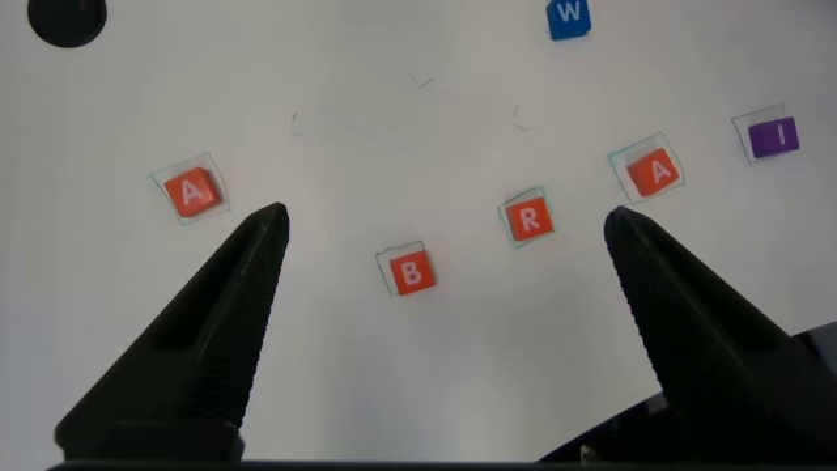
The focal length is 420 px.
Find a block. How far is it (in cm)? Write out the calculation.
Pixel: (190, 189)
Edges: (173, 202), (213, 183)
Apparent size = sqrt((213 - 173)^2 + (202 - 183)^2) = 44 px
Real size: about 3.3 cm
Depth = focal length * real size / apparent size = 420 * 3.3 / 44 = 31.5 cm
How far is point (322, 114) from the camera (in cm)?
34.4
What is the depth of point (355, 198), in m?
0.34
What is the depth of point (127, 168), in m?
0.33
